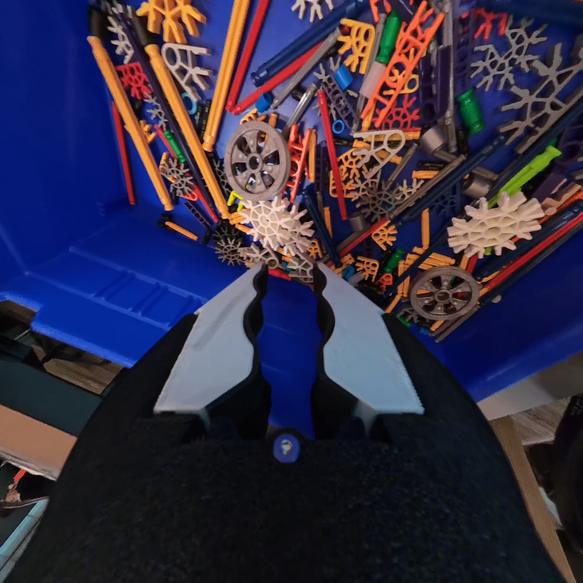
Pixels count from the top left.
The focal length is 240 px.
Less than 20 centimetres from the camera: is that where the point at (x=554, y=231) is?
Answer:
Yep
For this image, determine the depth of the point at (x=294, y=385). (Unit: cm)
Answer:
13.8 centimetres
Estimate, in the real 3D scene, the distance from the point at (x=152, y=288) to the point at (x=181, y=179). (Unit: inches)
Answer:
2.8 inches
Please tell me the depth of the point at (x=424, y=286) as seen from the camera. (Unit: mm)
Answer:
158 millimetres
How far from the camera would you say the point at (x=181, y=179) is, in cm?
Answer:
15.6 centimetres
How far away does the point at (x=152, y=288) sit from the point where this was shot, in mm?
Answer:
157 millimetres
